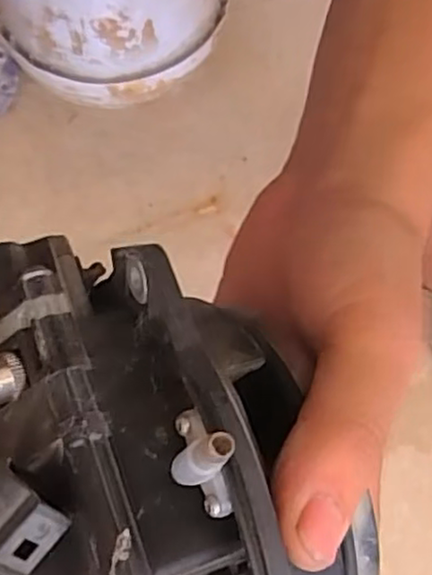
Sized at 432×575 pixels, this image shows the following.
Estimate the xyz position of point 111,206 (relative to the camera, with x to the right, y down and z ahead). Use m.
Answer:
(-0.127, -0.097, 0.832)

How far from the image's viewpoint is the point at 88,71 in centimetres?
82.2

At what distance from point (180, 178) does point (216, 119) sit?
102mm

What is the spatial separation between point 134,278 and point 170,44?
0.728 metres

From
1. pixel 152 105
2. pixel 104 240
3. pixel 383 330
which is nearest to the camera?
pixel 383 330

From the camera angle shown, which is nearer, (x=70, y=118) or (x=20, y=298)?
(x=20, y=298)

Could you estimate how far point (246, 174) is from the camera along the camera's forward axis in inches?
33.17

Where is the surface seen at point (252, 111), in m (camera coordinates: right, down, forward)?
(0.046, -0.222, 0.877)

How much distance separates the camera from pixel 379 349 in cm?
15.9

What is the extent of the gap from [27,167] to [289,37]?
37.3 centimetres

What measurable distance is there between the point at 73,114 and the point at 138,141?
0.090 m

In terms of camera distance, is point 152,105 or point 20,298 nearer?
point 20,298

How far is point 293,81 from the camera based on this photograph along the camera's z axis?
86.0cm

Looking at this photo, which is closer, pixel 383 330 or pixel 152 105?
pixel 383 330

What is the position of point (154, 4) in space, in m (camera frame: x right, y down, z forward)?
(-0.067, -0.309, 0.769)

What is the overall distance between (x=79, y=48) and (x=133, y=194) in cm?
17.4

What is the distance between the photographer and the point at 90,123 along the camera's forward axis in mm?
875

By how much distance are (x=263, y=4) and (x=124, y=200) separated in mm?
347

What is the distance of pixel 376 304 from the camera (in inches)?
6.61

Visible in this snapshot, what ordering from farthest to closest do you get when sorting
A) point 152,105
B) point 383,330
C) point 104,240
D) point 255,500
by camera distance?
point 152,105 → point 104,240 → point 383,330 → point 255,500

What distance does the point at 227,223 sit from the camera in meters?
0.820

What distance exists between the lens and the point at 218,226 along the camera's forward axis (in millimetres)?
820

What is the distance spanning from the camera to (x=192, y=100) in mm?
919
